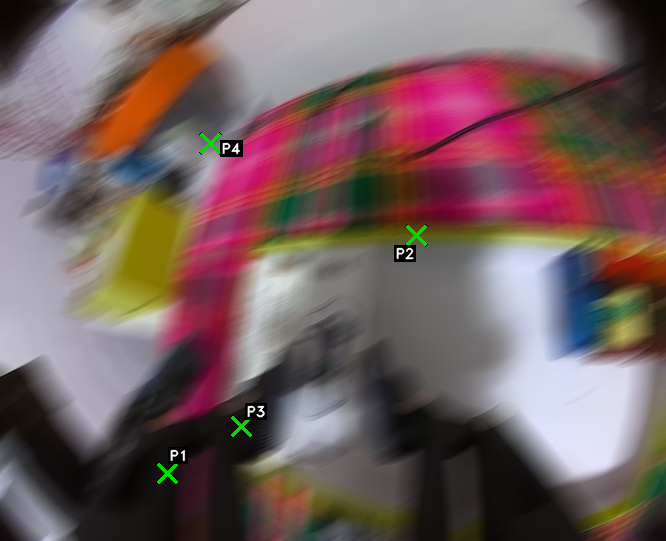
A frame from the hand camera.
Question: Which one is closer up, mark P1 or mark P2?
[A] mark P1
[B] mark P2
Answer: A

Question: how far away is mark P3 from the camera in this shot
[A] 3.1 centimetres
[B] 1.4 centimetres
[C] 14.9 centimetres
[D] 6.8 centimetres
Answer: D

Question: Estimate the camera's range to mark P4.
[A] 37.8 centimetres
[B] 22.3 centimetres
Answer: A

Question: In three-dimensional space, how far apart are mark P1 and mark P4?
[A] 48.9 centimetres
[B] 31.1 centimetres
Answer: A

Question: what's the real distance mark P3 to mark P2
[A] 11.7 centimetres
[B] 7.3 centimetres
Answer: A

